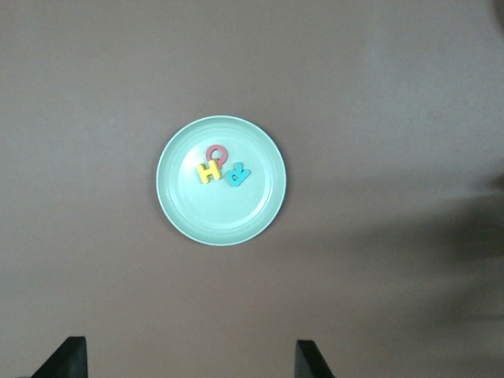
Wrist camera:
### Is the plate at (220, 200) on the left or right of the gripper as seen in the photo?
Right, that's it.

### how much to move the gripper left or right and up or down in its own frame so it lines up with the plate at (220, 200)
The gripper should go 2.0 centimetres to the right and 6.3 centimetres up.

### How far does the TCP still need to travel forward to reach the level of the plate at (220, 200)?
Roughly 41.2 centimetres ahead of the tips.

